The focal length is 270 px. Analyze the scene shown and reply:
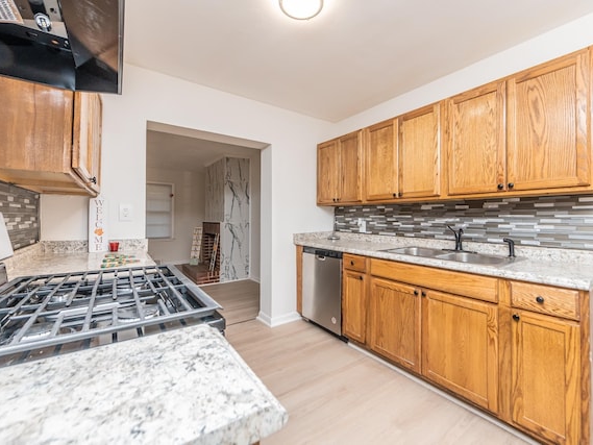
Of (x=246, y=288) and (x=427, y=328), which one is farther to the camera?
(x=246, y=288)

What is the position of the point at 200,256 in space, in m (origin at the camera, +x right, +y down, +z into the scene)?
(-2.12, 0.76, 5.98)

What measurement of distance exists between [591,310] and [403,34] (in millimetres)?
1887

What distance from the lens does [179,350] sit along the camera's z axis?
1.82 ft

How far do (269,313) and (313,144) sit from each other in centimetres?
205

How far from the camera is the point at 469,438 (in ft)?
4.78

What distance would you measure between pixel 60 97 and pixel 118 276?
31.0 inches

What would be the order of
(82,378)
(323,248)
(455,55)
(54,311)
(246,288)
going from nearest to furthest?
1. (82,378)
2. (54,311)
3. (455,55)
4. (323,248)
5. (246,288)

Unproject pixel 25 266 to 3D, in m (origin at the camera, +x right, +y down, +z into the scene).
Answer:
(-1.51, 0.24, 1.51)

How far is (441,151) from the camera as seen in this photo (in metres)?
2.08

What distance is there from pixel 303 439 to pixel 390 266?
124 centimetres

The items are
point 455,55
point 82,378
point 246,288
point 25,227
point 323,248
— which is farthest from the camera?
point 246,288

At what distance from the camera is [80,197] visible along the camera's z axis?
6.67ft

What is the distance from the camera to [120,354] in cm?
54

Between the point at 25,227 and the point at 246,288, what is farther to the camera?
the point at 246,288

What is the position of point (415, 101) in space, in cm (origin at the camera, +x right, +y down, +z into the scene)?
(113, -115, 258)

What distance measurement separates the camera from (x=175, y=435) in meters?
0.33

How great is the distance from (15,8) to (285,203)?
100 inches

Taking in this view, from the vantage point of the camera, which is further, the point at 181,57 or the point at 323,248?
the point at 323,248

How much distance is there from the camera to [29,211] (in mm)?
1728

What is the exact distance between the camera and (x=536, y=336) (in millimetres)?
1357

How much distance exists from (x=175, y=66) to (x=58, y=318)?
2196mm

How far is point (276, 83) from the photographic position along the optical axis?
2502 mm
